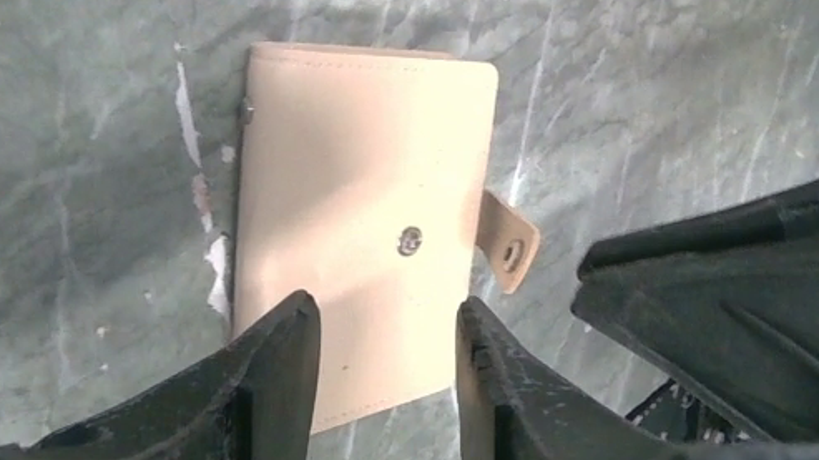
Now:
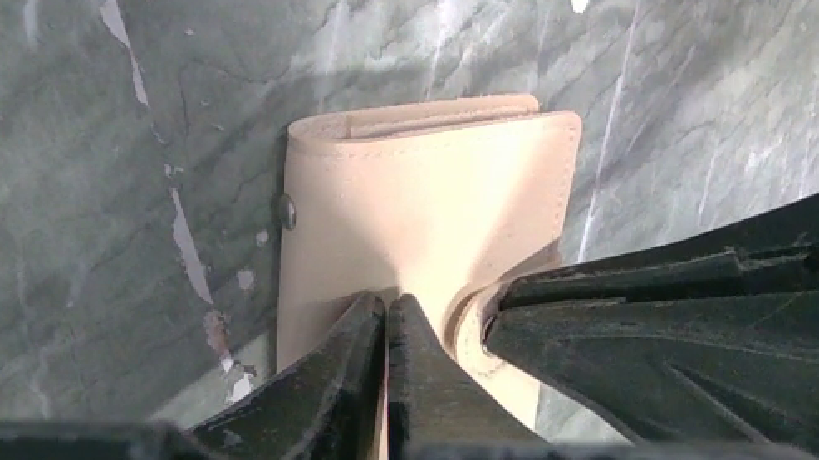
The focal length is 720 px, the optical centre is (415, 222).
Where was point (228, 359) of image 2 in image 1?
[208, 220]
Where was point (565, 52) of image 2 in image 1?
[493, 28]
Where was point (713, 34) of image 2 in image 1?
[621, 43]
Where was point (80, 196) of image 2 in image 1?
[111, 51]
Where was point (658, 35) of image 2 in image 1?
[572, 33]
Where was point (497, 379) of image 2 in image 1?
[431, 283]
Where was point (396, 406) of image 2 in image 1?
on the gripper
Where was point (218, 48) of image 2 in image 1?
out of view
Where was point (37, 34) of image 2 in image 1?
out of view
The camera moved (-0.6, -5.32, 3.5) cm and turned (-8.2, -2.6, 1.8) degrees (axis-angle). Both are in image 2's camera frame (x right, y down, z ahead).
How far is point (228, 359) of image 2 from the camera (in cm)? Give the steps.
Same point in image 1: (208, 220)
Lens distortion: small
Without the rotation = (208, 220) rotated by (8.2, 2.6, -1.8) degrees = (240, 123)
Shift in y = 123 - 359 = -236 px
Pixels from centre = 123 - 222 = -99 px
Depth = (focal length · move down - pixels from centre · move ahead) / shift = (720 · (-5.32) - (-99) · 3.5) / (-236) = (-3830.4 - (-346.5)) / (-236) = -3483.9 / (-236) = 14.8 cm
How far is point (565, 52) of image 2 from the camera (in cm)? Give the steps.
Same point in image 1: (493, 28)
Lens distortion: small
Without the rotation = (493, 28) rotated by (8.2, 2.6, -1.8) degrees = (523, -92)
Shift in y = -92 - 52 = -144 px
Pixels from centre = -92 - 222 = -314 px
Depth = (focal length · move down - pixels from centre · move ahead) / shift = (720 · (-5.32) - (-314) · 3.5) / (-144) = (-3830.4 - (-1099)) / (-144) = -2731.4 / (-144) = 19.0 cm
